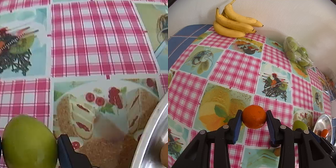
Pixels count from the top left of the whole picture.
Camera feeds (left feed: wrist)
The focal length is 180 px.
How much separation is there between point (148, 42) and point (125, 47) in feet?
0.114

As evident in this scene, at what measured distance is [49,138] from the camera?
0.353ft

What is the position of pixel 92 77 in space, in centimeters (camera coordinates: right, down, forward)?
(0.9, -0.6, 18.4)

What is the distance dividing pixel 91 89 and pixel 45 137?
84 millimetres

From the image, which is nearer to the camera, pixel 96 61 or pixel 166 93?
pixel 166 93

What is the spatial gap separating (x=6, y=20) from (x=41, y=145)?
0.663ft

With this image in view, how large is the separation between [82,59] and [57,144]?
0.356 ft

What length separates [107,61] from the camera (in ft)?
0.636

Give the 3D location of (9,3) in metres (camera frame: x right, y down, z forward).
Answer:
(-0.112, -0.134, 0.245)

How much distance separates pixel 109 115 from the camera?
0.546 ft

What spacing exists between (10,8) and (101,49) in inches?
6.10

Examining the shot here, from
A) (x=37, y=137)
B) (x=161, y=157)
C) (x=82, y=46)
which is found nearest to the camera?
(x=37, y=137)

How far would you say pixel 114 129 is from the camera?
161 mm

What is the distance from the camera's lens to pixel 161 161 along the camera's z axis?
14.4cm

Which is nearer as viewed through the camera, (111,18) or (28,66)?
(28,66)

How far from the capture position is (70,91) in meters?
0.177

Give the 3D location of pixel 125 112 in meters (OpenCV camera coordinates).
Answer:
(0.041, 0.026, 0.168)

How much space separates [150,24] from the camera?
0.221 metres

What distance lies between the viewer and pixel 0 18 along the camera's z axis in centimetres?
22.9

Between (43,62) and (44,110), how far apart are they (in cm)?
5.7

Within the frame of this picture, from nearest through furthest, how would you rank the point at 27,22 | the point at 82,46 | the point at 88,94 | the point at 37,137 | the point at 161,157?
1. the point at 37,137
2. the point at 161,157
3. the point at 88,94
4. the point at 82,46
5. the point at 27,22

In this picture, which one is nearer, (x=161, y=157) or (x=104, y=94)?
(x=161, y=157)

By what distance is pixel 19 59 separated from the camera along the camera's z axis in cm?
19.6
